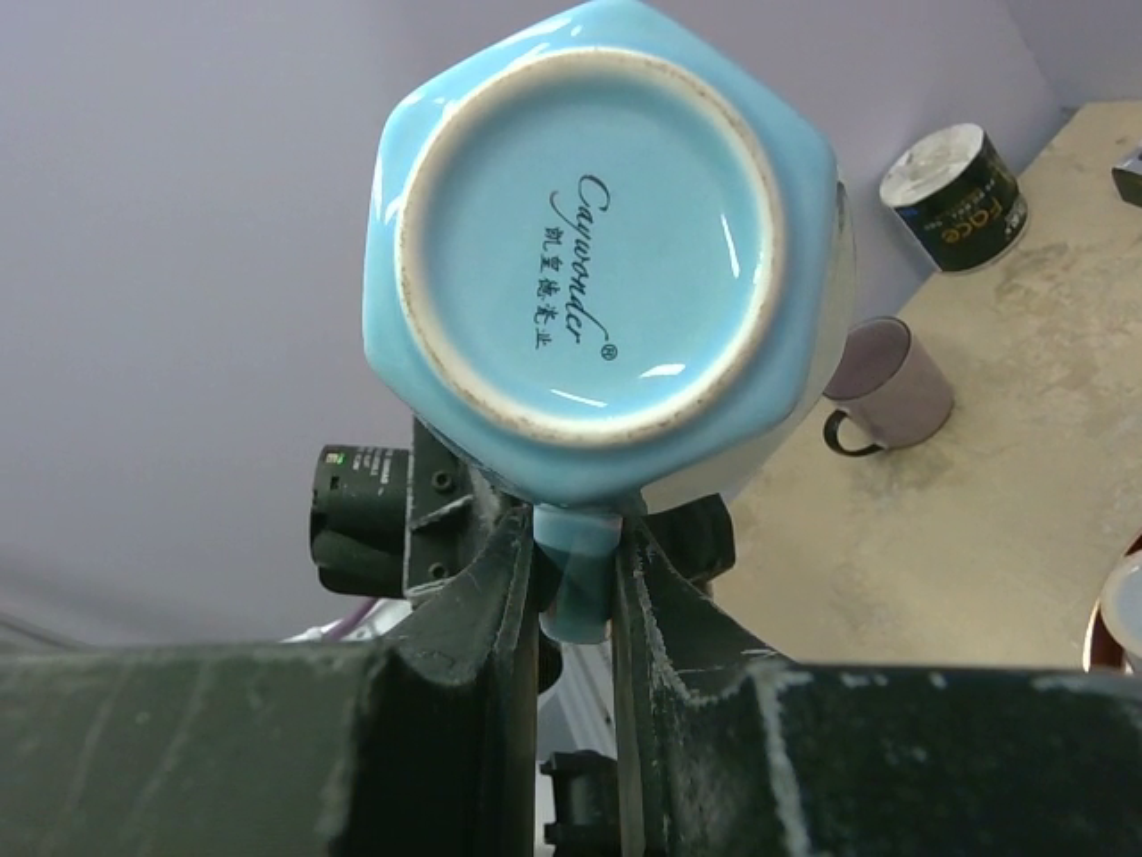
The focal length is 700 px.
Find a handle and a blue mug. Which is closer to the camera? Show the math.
Handle: at (866, 450), depth ~ 66.0 cm
Blue mug: at (609, 250), depth ~ 8.6 cm
Comparison: 8.6 < 66.0
Closer: blue mug
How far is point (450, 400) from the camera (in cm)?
8.9
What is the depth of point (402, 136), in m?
0.085
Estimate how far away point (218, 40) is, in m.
0.519
